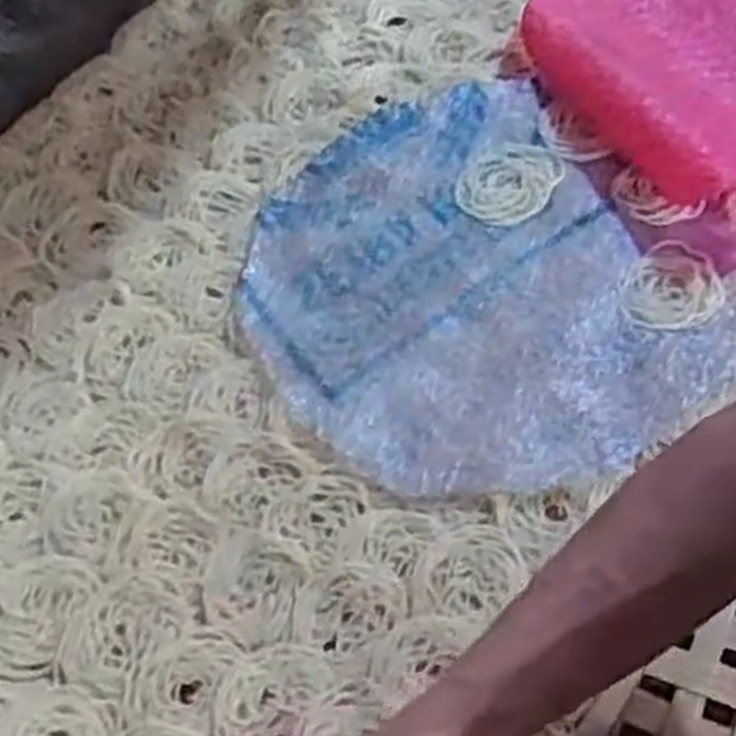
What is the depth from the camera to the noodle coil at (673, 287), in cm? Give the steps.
Edges: (621, 293), (726, 293)
Real size across the view: about 7.2 cm
Size in pixels = 726 - 621 = 105 px
Focal length: about 1070 px
Depth = focal length * real size / size in pixels = 1070 * 7.2 / 105 = 73.4 cm
